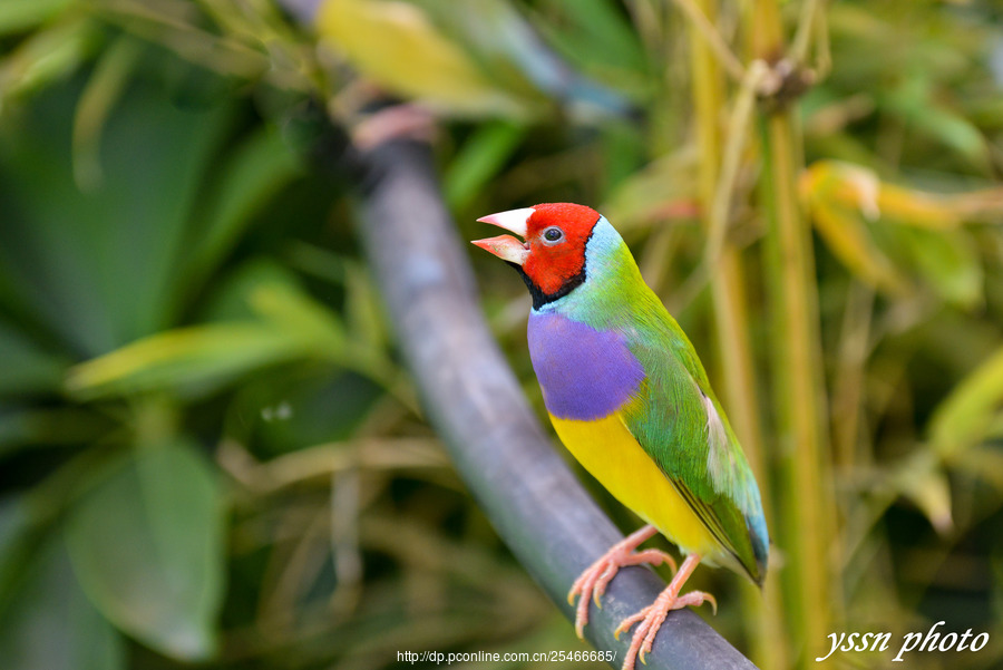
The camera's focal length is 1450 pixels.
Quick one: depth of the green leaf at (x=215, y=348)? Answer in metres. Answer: 0.439 m.
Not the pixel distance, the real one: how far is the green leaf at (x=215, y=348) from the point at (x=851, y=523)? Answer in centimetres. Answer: 20.8 cm.
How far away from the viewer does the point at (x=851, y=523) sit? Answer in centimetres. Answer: 46.5 cm.
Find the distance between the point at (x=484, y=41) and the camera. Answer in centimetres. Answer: 45.8 cm.
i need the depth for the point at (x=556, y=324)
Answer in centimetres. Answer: 26.2 cm.
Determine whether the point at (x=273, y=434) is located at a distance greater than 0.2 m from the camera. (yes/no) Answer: Yes.
